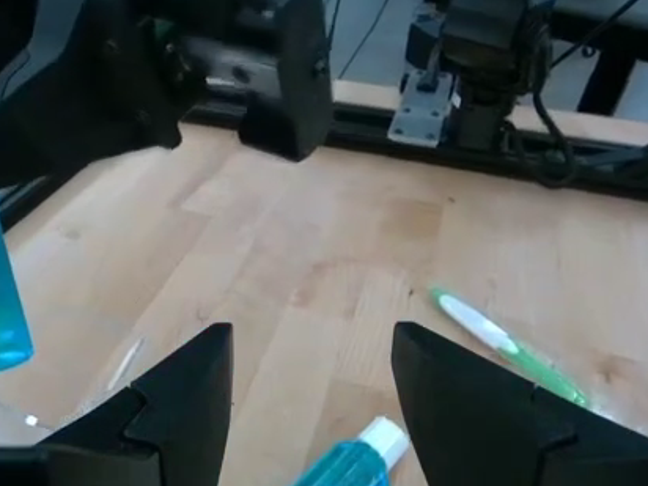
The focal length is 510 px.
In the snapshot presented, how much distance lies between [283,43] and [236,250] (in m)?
0.29

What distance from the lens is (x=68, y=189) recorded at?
1.490 ft

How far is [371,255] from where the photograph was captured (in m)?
0.41

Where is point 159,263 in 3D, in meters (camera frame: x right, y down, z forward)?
(-0.128, 0.016, 0.384)

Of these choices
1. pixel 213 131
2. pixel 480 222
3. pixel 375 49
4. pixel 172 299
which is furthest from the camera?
pixel 375 49

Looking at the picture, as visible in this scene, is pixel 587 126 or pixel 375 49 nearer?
pixel 587 126

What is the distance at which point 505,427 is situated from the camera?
68 mm

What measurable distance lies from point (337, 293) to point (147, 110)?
24.3 centimetres

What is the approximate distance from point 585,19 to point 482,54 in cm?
38.3

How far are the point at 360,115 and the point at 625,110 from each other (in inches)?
36.22

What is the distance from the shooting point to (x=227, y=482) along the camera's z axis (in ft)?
0.85

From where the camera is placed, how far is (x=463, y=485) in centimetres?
8.0

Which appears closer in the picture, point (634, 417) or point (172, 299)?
point (634, 417)

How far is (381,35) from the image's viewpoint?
3.31 m

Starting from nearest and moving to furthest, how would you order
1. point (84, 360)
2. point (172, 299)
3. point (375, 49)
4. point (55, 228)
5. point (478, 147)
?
point (84, 360) < point (172, 299) < point (55, 228) < point (478, 147) < point (375, 49)

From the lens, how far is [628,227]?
0.46 metres

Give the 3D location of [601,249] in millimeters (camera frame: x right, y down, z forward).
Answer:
(219, 5, 432)

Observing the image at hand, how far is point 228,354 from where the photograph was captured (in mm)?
93

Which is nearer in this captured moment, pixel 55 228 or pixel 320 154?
pixel 55 228

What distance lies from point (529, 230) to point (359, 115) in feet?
0.70

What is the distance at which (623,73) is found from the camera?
1177 mm

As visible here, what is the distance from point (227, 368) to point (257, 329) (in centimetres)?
25.1

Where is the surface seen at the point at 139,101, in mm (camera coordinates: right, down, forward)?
(-56, -43, 149)
